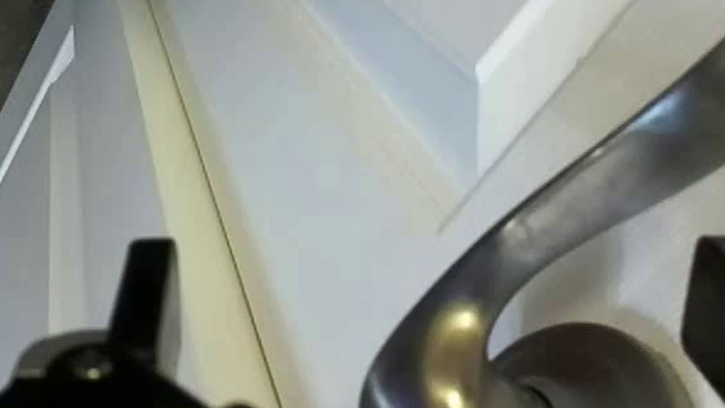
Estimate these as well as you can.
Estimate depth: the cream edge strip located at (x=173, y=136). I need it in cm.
It's roughly 49.9 cm from the lens.
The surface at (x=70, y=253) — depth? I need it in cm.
Depth: 51.0 cm.
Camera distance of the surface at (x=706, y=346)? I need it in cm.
Looks like 16.4 cm.
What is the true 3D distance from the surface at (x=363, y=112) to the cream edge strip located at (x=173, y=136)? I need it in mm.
It comes to 156 mm.
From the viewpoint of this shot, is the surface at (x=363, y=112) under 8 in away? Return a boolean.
false
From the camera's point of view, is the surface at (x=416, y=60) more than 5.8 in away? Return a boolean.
true
